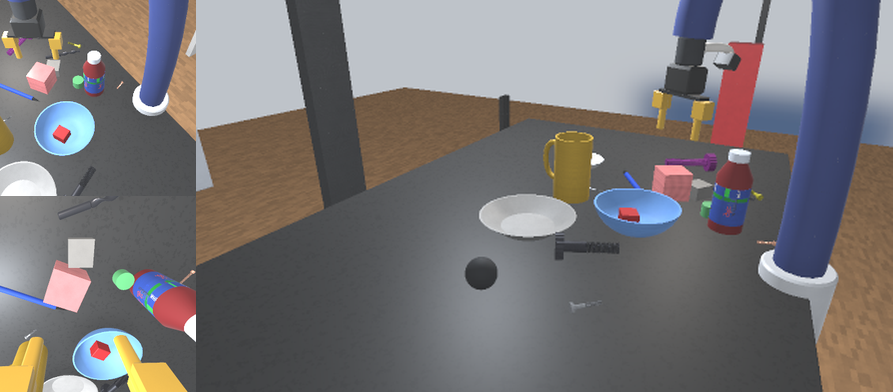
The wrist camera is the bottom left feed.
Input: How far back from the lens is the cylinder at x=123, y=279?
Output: Somewhere near 23.3 cm.
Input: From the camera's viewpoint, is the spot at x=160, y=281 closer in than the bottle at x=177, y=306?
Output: No
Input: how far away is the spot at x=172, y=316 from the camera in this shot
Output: 17.4 cm from the camera.
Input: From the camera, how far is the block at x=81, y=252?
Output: The block at x=81, y=252 sits about 19.6 cm away.
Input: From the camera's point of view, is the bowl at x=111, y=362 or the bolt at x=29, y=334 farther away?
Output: The bowl is further away.
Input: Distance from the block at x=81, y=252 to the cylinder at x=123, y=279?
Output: Approximately 8.0 cm.
